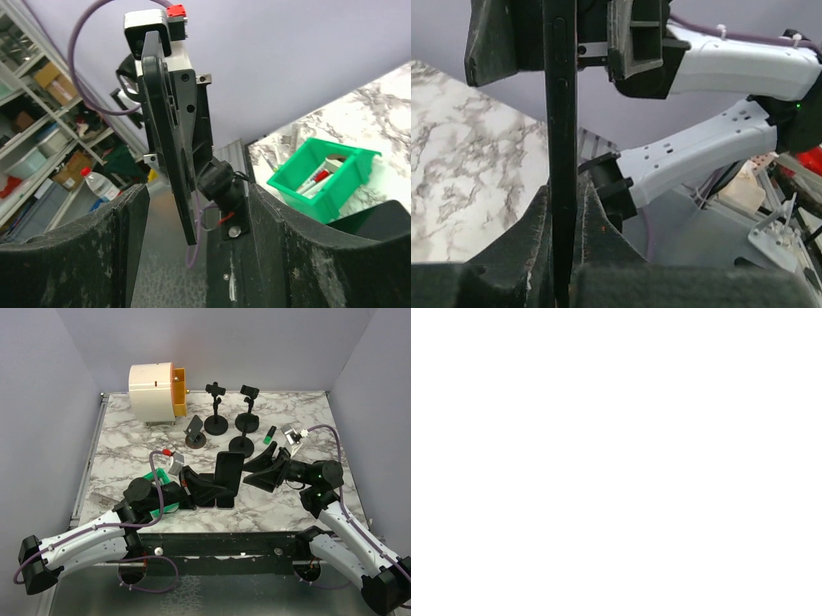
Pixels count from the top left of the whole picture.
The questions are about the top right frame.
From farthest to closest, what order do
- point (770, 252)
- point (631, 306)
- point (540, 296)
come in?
1. point (770, 252)
2. point (540, 296)
3. point (631, 306)

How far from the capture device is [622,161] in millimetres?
506

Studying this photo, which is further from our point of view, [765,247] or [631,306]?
[765,247]

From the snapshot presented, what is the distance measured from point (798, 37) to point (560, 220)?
0.43m

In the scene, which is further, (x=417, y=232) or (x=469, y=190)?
(x=469, y=190)

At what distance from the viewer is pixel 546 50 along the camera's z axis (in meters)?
0.09

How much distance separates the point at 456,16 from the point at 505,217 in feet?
1.33

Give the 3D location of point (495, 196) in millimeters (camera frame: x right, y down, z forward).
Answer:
(-178, 62, 569)

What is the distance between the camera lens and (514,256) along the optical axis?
0.08 meters

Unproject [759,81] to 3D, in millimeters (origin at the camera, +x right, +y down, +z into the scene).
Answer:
(150, -76, 422)

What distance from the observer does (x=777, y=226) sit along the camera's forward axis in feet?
2.90

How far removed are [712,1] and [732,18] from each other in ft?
0.15

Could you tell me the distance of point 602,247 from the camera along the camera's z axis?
88mm

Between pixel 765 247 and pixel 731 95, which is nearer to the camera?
pixel 731 95

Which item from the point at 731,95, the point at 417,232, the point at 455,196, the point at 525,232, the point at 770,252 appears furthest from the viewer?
the point at 770,252

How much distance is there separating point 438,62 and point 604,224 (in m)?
0.77

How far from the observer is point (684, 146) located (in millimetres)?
493

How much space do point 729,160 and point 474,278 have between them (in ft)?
1.58

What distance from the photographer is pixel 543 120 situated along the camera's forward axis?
2.631 ft

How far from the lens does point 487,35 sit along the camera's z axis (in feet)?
0.63

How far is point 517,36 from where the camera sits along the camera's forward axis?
23.2 centimetres

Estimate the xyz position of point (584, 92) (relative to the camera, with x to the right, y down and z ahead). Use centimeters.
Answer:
(-6.4, -12.3, 78.6)

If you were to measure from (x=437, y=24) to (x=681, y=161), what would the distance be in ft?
1.78
